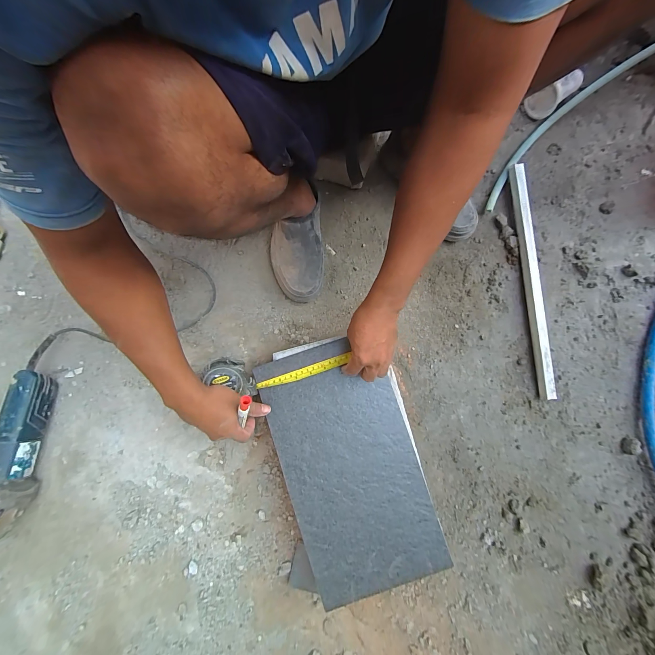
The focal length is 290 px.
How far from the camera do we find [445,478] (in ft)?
1.873

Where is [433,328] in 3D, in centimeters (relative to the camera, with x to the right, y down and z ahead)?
(21.8, 0.3, 59.3)

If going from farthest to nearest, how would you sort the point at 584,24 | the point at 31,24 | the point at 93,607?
1. the point at 93,607
2. the point at 584,24
3. the point at 31,24

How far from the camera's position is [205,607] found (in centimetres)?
49.5

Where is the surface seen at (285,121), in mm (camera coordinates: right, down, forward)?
(-38, -185, 259)

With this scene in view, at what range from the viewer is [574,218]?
0.625 m

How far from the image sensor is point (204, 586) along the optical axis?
1.644 ft

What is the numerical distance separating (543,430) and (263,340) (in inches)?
23.45

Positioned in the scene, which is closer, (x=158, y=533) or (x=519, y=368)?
(x=158, y=533)

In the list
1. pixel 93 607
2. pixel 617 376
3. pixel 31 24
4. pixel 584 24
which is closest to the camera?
pixel 31 24

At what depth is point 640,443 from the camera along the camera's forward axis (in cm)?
57.1

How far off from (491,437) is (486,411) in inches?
2.00

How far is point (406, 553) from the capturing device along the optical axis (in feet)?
1.520

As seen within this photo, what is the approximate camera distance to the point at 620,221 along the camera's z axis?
62.1cm

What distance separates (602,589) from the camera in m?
0.541

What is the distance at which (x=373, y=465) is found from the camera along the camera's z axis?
1.573ft

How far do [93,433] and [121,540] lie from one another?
0.198m

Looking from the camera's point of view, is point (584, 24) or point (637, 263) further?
point (637, 263)

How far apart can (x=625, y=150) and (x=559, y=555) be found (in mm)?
859

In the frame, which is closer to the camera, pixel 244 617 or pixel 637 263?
pixel 244 617

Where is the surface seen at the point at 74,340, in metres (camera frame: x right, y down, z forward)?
(-0.511, 0.027, 0.582)

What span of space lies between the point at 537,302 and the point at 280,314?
526 millimetres

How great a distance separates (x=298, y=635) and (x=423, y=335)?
598mm
